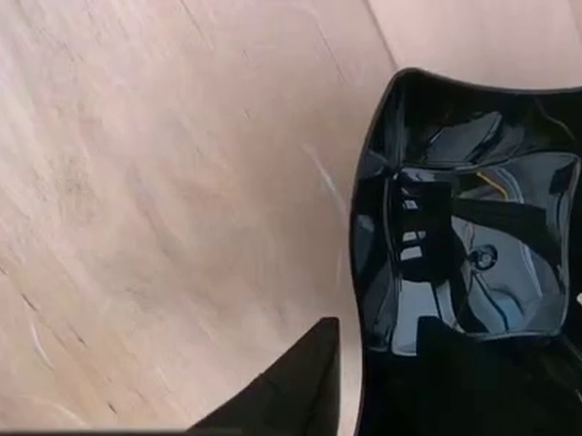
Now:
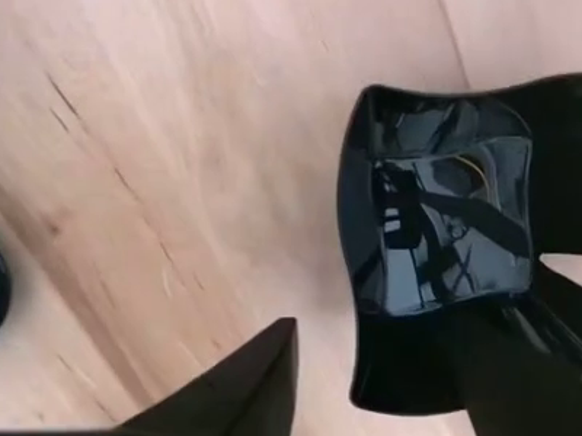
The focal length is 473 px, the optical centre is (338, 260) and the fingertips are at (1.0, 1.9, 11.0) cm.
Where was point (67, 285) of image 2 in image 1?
out of view
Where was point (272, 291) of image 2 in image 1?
[177, 341]
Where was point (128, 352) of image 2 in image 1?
[3, 427]
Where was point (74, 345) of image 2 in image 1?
out of view
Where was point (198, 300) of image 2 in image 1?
[80, 357]
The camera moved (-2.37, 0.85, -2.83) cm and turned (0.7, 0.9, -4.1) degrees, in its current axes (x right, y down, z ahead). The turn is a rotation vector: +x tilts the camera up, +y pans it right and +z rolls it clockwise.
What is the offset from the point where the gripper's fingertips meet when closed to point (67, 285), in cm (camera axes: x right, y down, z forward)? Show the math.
In image 1: out of view, so can't triangulate
Depth by eye ≈ 13.1 cm
Right of the camera = (x - centre x) · depth / focal length = (67 - 338) · 13.1 / 473 = -7.5 cm
Down from the camera = (y - centre y) · depth / focal length = (285 - 260) · 13.1 / 473 = 0.7 cm
Offset = (right, down, depth) - fingertips = (-7.5, 0.7, 13.1) - (1.0, 1.9, 11.0) = (-8.5, -1.2, 2.1) cm
Is that point where the fingertips would close? no
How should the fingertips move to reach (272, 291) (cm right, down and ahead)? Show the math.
In image 1: (177, 341)
Lens distortion: small
Without the rotation = (177, 341) rotated by (-0.7, -0.9, 4.1) degrees = (163, 335)
Shift in x = 163 - 272 = -109 px
Pixels from centre = 163 - 338 = -175 px
Depth = (focal length · move right - pixels from centre · move ahead) / shift = (473 · (-2.37) - (-175) · (-2.83)) / (-109) = (-1121.01 - 495.25) / (-109) = -1616.26 / (-109) = 14.8 cm
Right of the camera = (x - centre x) · depth / focal length = (272 - 338) · 14.8 / 473 = -2.1 cm
Down from the camera = (y - centre y) · depth / focal length = (291 - 260) · 14.8 / 473 = 1.0 cm
Offset = (right, down, depth) - fingertips = (-2.1, 1.0, 14.8) - (1.0, 1.9, 11.0) = (-3.1, -0.9, 3.8) cm
Is that point where the fingertips would close? no
